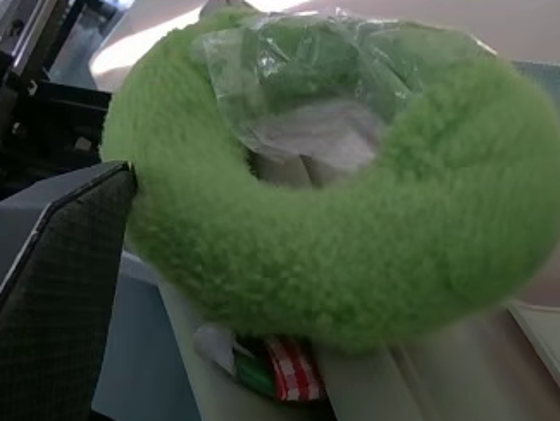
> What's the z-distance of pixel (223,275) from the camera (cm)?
about 10.6 centimetres
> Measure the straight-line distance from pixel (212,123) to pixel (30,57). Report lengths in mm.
about 127 millimetres
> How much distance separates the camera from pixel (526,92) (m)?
about 0.100 metres
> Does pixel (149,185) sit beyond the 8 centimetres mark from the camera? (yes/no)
yes
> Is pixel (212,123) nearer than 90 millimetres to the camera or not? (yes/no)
no
